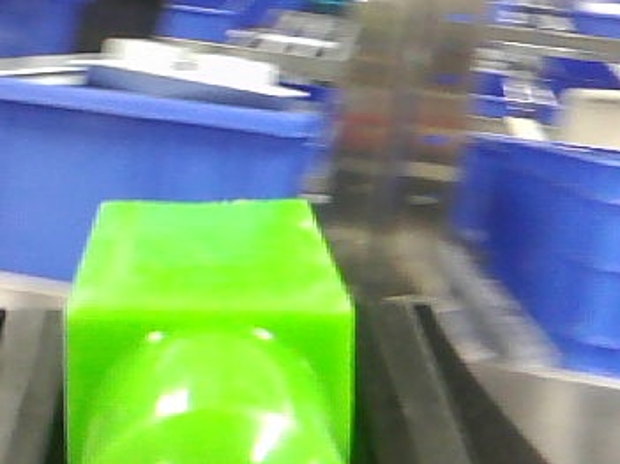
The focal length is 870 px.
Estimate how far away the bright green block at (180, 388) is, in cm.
9.4
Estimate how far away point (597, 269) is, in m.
0.66
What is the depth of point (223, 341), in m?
0.09
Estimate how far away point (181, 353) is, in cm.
9.0
